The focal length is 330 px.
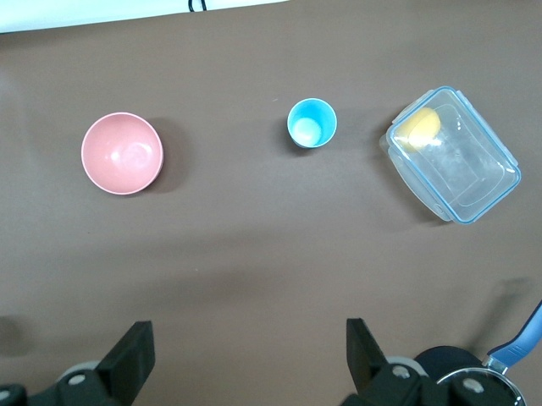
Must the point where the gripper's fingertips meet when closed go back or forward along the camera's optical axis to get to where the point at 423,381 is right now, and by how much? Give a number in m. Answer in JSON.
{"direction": "back", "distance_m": 0.063}

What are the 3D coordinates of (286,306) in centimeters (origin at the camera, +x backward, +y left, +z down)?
(-59.7, -2.5, 18.7)

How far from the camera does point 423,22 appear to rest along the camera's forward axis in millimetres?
583

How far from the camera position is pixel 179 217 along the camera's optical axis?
0.592 meters

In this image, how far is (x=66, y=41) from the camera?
1.919ft

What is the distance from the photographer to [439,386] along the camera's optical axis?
0.340ft

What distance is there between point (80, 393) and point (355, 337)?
3.80 inches

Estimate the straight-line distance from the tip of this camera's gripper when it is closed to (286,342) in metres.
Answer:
0.478

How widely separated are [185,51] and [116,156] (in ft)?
0.738

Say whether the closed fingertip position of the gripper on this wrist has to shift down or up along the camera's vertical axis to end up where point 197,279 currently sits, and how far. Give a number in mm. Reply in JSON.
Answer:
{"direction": "down", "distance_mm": 77}

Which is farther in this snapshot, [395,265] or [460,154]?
[395,265]

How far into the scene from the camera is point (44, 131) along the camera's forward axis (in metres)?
0.589

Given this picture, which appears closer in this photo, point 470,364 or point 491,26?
point 470,364

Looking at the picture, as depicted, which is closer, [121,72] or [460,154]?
[460,154]

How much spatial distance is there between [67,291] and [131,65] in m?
0.429

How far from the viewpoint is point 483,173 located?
0.550 meters

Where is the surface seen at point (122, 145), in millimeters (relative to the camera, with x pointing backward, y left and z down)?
(-570, 263, -104)

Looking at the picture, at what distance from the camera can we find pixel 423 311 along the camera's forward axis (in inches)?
23.54

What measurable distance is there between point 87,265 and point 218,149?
32.0cm

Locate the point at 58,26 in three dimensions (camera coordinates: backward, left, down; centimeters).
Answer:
(-58.4, 38.7, -32.0)

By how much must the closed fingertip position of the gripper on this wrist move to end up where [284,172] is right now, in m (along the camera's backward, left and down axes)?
(-0.426, -0.031, -0.116)

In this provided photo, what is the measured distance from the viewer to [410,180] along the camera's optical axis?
0.532m

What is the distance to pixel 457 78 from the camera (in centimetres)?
58.5

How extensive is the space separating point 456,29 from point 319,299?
1.792ft

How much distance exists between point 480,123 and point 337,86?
241mm
